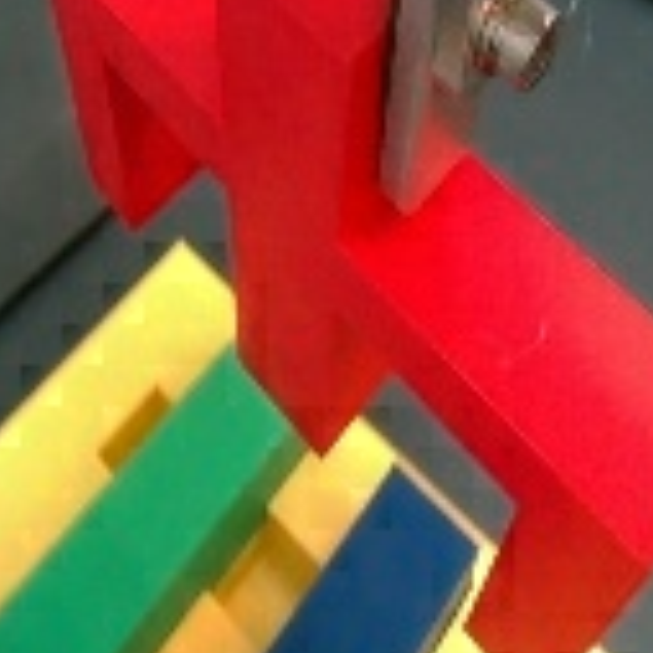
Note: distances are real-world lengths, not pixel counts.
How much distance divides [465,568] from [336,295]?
0.15 meters

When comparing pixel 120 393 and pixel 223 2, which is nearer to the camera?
pixel 223 2

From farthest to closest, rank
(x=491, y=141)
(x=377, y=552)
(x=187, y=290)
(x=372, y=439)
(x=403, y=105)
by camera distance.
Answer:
(x=491, y=141), (x=187, y=290), (x=372, y=439), (x=377, y=552), (x=403, y=105)

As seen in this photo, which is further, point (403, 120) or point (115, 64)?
point (115, 64)

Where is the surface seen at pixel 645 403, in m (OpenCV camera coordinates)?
(0.052, 0.009, 0.136)

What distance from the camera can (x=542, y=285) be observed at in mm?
144

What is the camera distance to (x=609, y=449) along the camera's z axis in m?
0.13

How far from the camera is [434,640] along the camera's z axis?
10.95 inches

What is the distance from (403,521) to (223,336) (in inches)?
4.20

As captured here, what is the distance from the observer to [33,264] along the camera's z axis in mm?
415

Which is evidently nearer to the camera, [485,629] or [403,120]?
[403,120]

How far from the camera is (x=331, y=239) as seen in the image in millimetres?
144

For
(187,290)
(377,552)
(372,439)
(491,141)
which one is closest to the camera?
(377,552)

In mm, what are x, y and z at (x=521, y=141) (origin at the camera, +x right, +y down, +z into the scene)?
(116, -83, 481)

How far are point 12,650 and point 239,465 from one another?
86mm

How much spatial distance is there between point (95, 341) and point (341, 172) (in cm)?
23.6

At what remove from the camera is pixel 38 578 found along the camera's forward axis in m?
0.27

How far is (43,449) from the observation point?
320mm

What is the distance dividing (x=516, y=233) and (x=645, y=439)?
0.113 feet

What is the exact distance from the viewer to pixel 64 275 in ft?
1.40

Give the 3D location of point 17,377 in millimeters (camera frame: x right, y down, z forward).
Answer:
(-154, 19, 398)

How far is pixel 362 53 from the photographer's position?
0.12 meters

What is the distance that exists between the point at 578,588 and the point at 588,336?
0.107 feet
